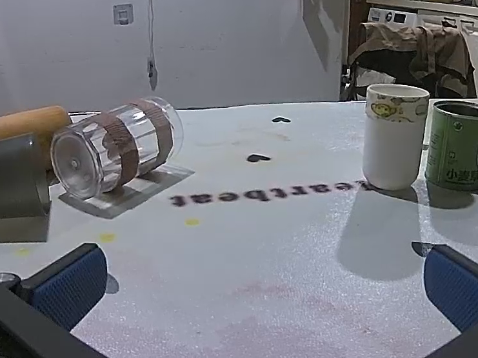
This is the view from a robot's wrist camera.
the cup located at column 397, row 109 overall length (centimeters)	11.1
the cup located at column 397, row 109 real width (centimeters)	6.0
the cup located at column 397, row 109 depth estimate (centimeters)	44.8
